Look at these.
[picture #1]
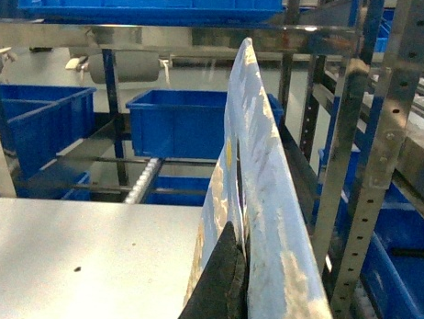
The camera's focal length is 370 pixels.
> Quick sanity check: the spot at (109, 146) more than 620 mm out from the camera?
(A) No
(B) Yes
(B) Yes
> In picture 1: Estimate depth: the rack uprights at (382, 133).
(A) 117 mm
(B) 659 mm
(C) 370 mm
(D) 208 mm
(B) 659 mm
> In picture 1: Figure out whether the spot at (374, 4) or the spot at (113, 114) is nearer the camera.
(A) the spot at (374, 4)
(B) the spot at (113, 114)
(A) the spot at (374, 4)
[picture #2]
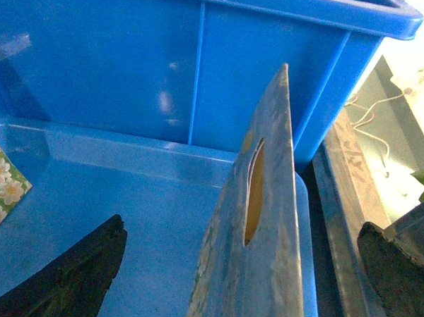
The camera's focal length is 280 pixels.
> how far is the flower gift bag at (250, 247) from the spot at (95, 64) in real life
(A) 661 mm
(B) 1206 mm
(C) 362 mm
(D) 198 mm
(D) 198 mm
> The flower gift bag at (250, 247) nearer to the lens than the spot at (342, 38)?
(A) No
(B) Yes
(B) Yes
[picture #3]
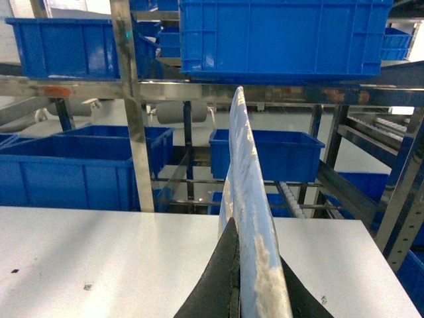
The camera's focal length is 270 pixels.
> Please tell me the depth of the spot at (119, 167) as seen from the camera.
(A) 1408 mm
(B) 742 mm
(B) 742 mm
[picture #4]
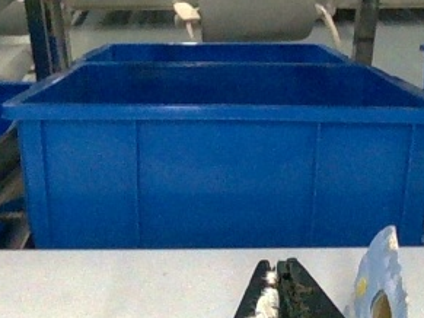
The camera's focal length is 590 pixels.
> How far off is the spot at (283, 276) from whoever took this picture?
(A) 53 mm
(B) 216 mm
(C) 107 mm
(C) 107 mm
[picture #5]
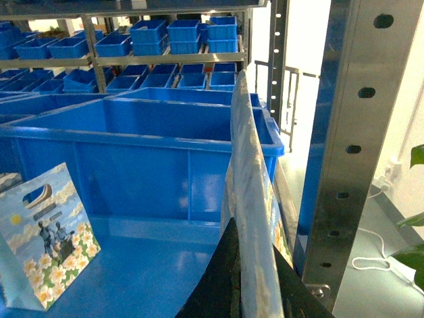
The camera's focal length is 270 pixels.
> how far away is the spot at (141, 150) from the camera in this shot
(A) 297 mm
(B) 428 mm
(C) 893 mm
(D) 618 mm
(B) 428 mm
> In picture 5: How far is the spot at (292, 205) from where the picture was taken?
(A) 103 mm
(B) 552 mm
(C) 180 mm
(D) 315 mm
(B) 552 mm
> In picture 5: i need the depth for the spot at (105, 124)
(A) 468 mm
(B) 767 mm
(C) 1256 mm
(B) 767 mm
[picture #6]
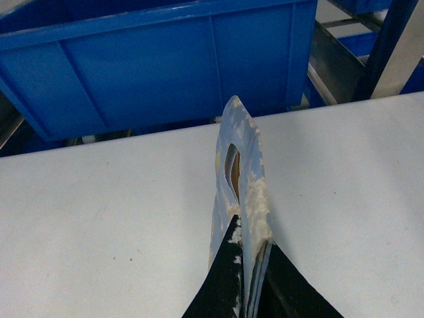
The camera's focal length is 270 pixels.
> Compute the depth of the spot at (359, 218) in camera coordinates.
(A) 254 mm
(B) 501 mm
(A) 254 mm
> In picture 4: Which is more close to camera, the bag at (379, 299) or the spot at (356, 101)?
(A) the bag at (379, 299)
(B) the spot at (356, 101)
(A) the bag at (379, 299)
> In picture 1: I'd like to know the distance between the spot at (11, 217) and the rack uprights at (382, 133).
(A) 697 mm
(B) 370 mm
(A) 697 mm
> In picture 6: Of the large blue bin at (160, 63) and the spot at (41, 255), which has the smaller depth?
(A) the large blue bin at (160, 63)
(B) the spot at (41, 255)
(B) the spot at (41, 255)
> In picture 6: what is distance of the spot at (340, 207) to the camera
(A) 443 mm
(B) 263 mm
(B) 263 mm
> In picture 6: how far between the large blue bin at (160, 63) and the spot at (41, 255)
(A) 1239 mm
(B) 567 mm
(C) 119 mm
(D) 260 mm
(D) 260 mm
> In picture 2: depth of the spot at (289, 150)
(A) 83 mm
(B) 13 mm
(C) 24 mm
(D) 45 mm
(A) 83 mm
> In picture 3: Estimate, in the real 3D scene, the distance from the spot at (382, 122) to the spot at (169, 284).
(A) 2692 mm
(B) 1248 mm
(B) 1248 mm
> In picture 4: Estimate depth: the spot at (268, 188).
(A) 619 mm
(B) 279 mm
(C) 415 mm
(A) 619 mm
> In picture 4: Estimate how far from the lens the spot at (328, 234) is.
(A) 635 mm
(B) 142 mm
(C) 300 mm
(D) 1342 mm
(A) 635 mm
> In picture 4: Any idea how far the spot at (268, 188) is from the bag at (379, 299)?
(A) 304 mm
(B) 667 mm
(A) 304 mm
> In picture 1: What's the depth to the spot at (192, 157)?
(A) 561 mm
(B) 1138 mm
(B) 1138 mm
